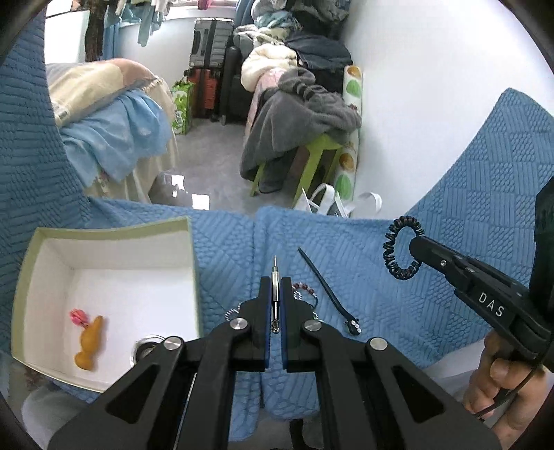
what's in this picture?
A robot gripper reaches over a blue patterned bedspread with jewelry and a white box on it, while a hand-held gripper at the right holds a dark beaded loop and clothes and suitcases are piled in the background.

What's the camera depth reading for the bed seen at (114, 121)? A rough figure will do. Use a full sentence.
The range from the camera to the bed seen at (114, 121) is 35 cm.

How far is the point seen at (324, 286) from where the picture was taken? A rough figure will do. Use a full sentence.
In camera coordinates, the point seen at (324, 286) has a depth of 33 cm.

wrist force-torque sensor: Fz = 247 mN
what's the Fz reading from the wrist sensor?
247 mN

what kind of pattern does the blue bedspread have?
It has a small, light speckled print all over the blue fabric.

